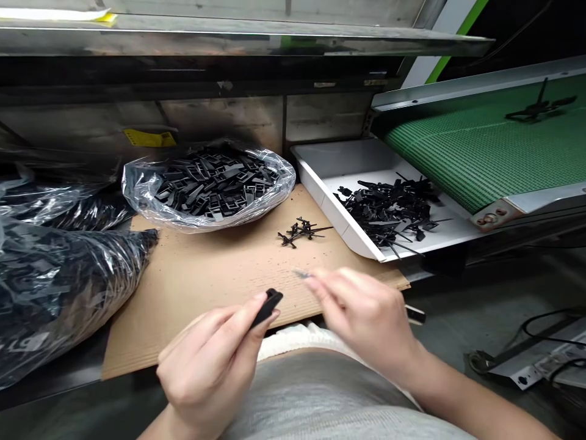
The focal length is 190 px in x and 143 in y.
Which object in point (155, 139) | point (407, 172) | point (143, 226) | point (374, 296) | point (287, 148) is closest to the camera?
point (374, 296)

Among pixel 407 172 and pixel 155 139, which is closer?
pixel 155 139

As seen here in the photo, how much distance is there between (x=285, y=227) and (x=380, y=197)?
0.759ft

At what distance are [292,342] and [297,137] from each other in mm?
610

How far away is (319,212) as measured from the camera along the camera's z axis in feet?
1.721

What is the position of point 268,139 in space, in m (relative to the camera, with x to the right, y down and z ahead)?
(-0.067, -0.291, 0.529)

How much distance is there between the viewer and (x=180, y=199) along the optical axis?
0.351m

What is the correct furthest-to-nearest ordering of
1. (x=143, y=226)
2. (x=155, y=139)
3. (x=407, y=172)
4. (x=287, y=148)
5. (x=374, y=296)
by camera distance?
(x=407, y=172), (x=287, y=148), (x=143, y=226), (x=155, y=139), (x=374, y=296)

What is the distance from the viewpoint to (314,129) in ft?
1.787

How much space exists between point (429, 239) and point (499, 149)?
0.257m

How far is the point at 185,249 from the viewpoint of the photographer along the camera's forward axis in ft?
1.409

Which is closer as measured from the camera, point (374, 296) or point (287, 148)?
point (374, 296)

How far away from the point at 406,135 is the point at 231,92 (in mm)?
399

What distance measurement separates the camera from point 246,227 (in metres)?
0.482

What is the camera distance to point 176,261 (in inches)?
16.07

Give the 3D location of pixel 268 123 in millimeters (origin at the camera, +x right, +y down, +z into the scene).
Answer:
(-60, -320, 481)

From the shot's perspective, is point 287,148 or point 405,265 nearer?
point 405,265

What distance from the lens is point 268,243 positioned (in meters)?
0.450

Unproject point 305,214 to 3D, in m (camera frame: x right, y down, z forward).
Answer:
(0.033, -0.022, 0.520)

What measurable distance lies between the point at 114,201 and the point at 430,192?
834mm

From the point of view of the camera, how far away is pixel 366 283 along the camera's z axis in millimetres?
166

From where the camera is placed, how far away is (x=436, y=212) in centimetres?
56.2

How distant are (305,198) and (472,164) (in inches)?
14.06
